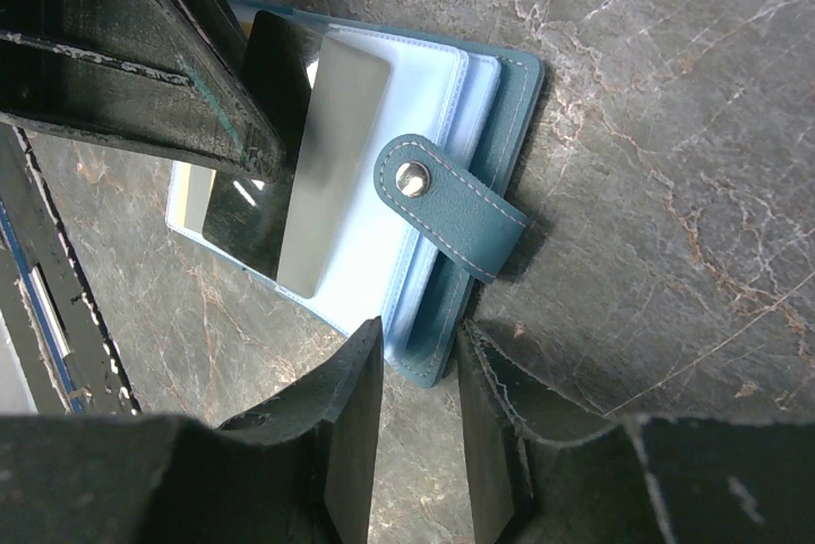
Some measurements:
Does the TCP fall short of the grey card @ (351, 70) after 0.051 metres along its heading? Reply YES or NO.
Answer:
YES.
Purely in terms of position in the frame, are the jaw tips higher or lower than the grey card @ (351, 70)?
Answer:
Lower.
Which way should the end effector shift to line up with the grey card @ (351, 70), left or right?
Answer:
left
